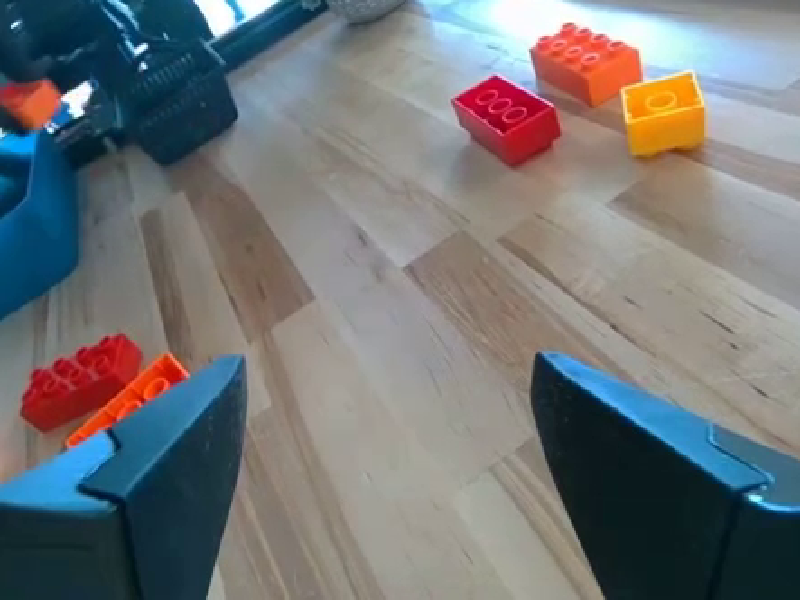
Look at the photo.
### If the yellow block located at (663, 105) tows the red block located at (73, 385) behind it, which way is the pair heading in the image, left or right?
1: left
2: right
2

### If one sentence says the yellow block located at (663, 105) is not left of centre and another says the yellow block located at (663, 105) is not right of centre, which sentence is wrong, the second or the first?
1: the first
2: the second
2

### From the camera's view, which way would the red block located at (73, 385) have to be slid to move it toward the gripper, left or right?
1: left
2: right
2

